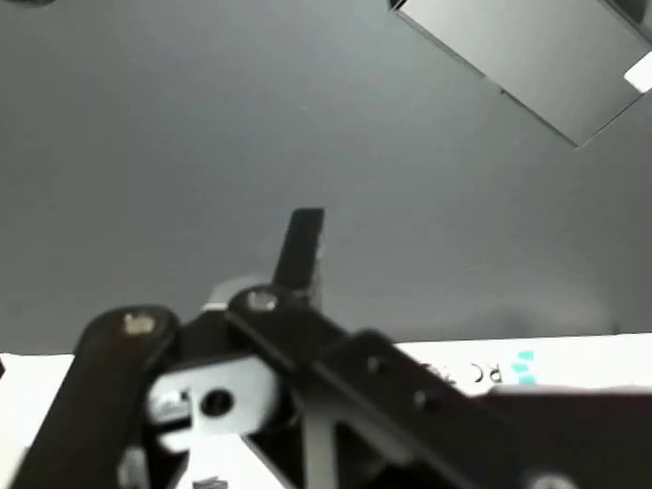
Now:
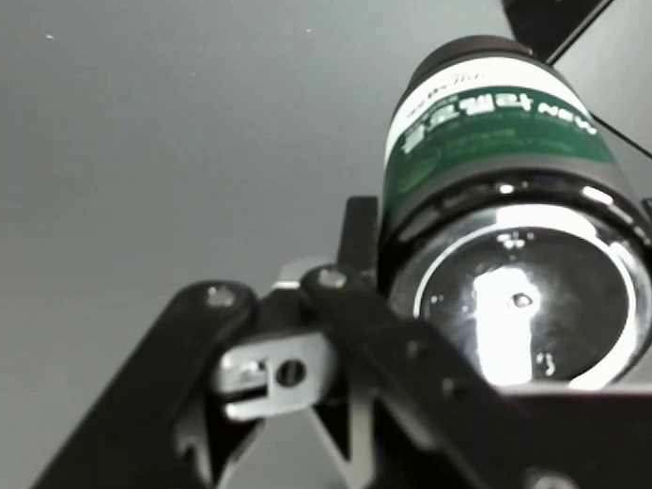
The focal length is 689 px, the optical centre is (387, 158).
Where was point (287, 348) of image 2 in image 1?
moved
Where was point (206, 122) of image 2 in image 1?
[166, 37]
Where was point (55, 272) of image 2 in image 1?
[43, 150]
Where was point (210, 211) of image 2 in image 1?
[167, 106]
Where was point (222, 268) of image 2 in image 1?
[173, 153]
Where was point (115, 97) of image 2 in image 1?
[99, 14]
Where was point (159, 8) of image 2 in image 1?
out of view
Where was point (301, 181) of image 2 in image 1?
[235, 86]
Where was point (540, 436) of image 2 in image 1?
on the gripper
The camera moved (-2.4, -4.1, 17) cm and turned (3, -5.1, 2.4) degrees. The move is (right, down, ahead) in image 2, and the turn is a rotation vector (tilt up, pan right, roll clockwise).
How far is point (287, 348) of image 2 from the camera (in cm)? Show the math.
Match in image 1: it moved, so can't triangulate
Estimated depth ≈ 11.4 cm
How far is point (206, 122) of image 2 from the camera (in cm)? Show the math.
Match in image 1: (166, 37)
Lens distortion: small
With the camera's turn undone = (166, 37) rotated by (-3, 5.1, -2.4) degrees = (229, 84)
Shift in y = 84 - 122 = -38 px
Pixels from centre = 84 - 158 = -74 px
Depth = (focal length * move down - pixels from centre * move ahead) / shift = (689 * (-4.1) - (-74) * 17) / (-38) = (-2824.9 - (-1258)) / (-38) = -1566.9 / (-38) = 41.2 cm
